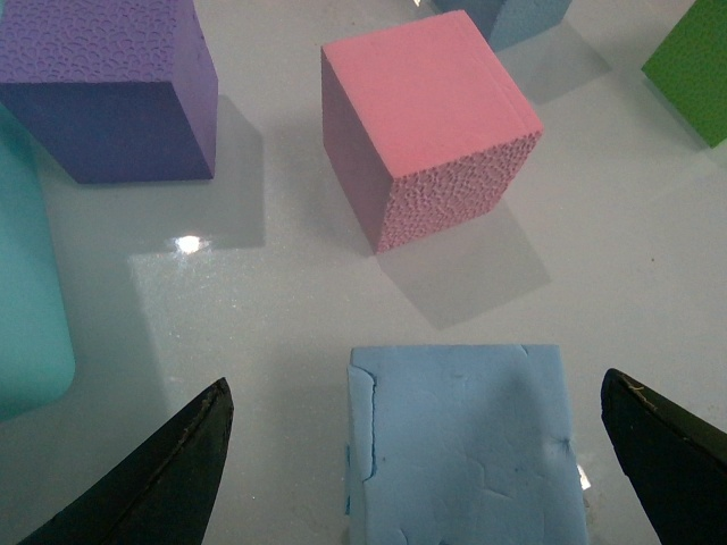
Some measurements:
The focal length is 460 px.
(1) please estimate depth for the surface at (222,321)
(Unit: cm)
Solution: about 18.6 cm
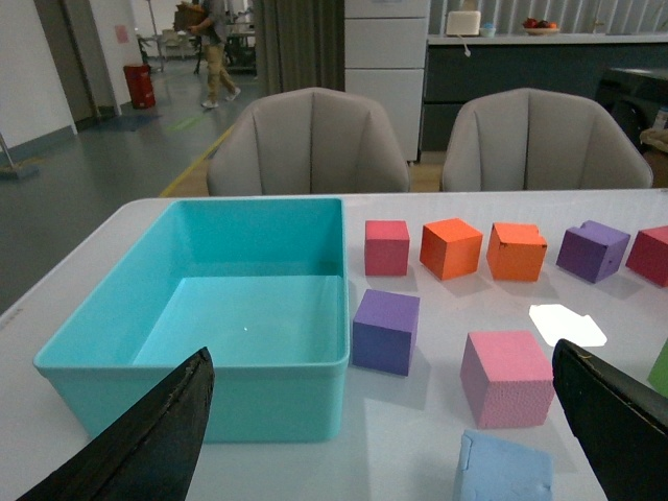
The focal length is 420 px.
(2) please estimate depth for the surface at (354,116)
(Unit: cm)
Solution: about 101.9 cm
